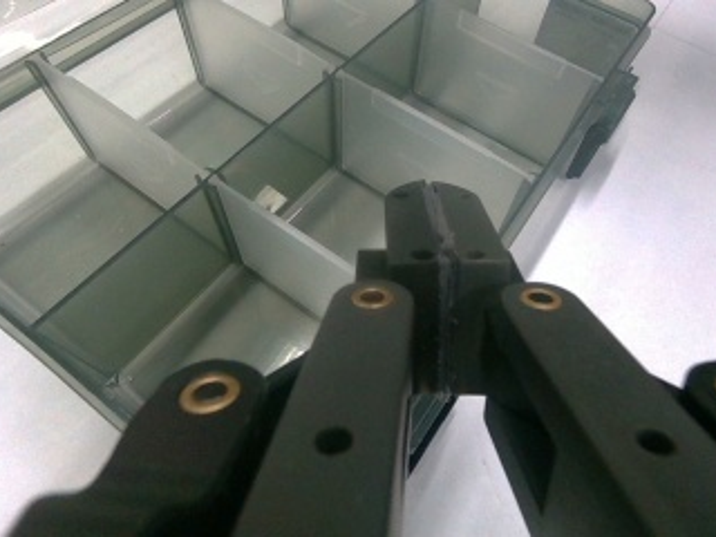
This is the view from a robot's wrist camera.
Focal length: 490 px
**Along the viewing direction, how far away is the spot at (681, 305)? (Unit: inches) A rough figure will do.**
It's roughly 6 inches from the lens.

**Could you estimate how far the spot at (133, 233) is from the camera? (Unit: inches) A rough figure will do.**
It's 6 inches away.

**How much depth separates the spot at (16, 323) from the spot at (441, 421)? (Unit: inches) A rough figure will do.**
It's 1 inch farther away.

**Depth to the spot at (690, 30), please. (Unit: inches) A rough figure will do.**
It's about 9 inches away.

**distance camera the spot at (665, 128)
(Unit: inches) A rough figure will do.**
Roughly 7 inches from the viewpoint.

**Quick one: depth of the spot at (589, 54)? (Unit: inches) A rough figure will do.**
Approximately 7 inches.

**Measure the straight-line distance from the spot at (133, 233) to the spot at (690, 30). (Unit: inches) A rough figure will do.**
Best guess: 10 inches.

